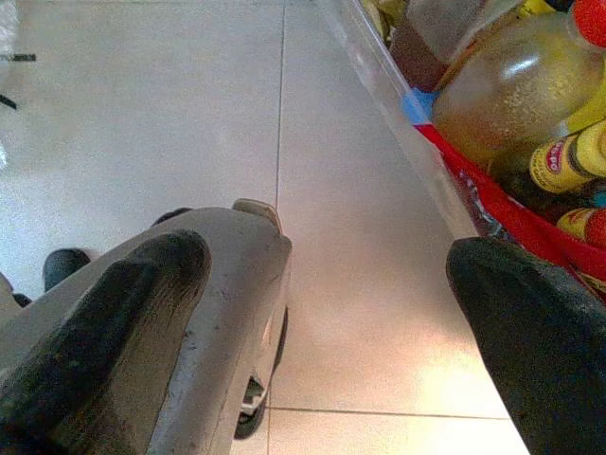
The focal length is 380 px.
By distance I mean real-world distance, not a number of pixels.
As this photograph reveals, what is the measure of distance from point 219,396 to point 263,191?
488 millimetres

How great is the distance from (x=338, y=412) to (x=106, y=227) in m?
0.453

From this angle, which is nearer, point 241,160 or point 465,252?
point 465,252

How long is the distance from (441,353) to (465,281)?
1.817ft

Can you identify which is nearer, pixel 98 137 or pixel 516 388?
pixel 516 388

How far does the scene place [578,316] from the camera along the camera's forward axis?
0.062 metres

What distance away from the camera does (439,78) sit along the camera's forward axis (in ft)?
1.030

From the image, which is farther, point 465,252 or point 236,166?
point 236,166

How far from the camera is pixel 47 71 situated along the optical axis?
588 millimetres

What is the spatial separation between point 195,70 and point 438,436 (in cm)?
67.4

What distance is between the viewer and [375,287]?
0.590 metres

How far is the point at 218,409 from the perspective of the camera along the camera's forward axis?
108mm

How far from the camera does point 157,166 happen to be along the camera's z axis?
22.90 inches

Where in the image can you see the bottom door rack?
(418, 141)

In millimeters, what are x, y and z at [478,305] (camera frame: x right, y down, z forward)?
(40, 19, 89)

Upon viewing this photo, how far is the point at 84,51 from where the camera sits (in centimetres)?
59.0

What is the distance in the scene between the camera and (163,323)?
7.5cm

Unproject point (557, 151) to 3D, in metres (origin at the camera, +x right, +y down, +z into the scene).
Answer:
(0.159, -0.046, 0.242)
